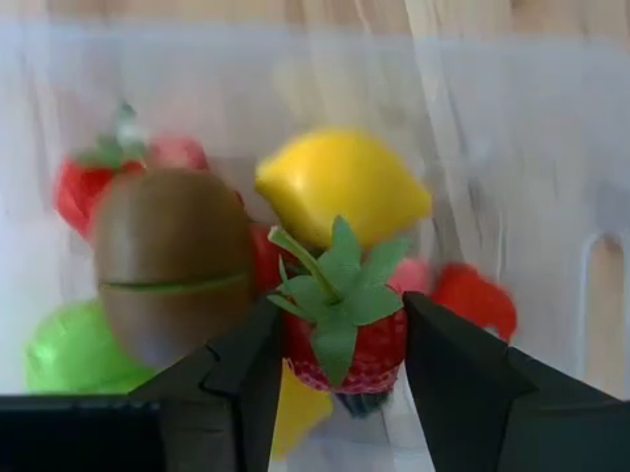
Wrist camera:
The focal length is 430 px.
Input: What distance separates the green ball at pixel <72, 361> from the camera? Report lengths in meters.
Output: 0.139 meters
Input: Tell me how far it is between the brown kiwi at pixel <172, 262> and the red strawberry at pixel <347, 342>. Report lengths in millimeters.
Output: 56 millimeters
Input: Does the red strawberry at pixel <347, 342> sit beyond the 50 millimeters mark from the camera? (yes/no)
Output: yes
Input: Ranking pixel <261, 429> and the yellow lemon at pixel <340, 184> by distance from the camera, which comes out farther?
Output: the yellow lemon at pixel <340, 184>
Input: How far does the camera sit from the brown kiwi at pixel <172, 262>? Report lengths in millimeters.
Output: 119 millimeters
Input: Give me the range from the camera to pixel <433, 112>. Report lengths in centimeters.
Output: 17.6 centimeters
